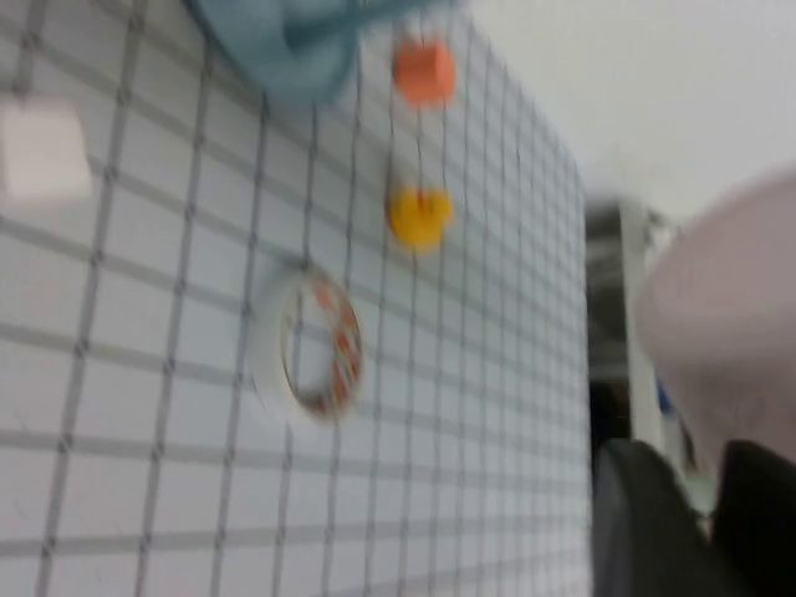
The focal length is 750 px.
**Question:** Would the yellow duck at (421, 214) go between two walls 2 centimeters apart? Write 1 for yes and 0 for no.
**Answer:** 0

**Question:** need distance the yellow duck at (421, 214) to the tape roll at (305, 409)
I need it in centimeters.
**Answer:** 19.4

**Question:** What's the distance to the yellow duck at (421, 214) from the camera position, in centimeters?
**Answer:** 54.2

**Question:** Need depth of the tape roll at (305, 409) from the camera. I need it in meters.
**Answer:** 0.406

